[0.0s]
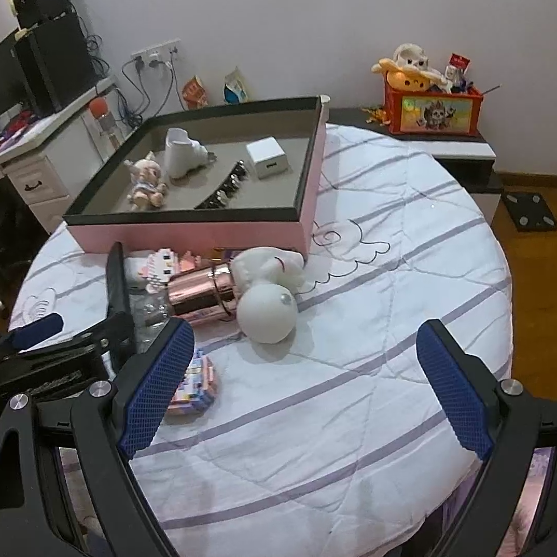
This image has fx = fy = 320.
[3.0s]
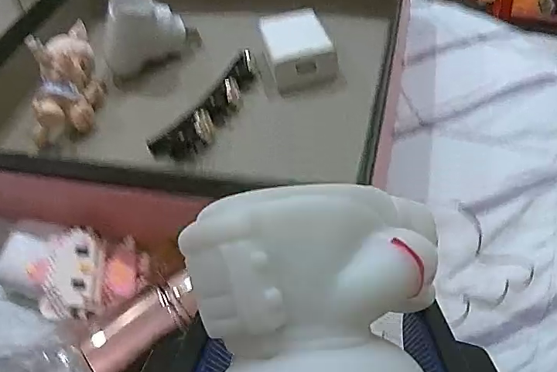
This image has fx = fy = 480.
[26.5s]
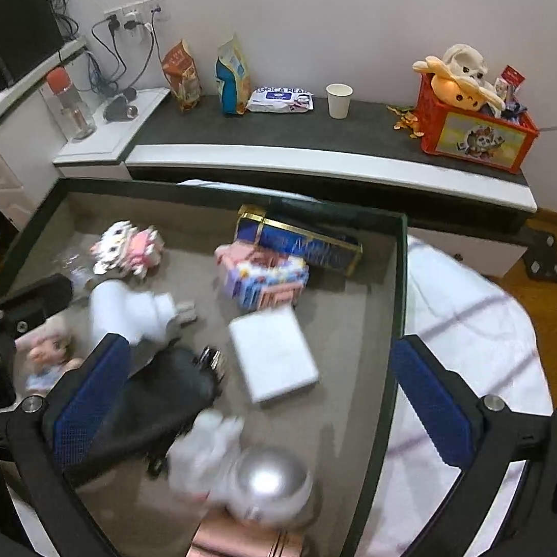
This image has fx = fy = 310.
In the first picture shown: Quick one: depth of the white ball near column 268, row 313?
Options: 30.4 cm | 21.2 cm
21.2 cm
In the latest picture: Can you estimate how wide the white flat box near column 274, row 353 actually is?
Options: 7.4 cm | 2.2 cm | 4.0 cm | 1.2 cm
4.0 cm
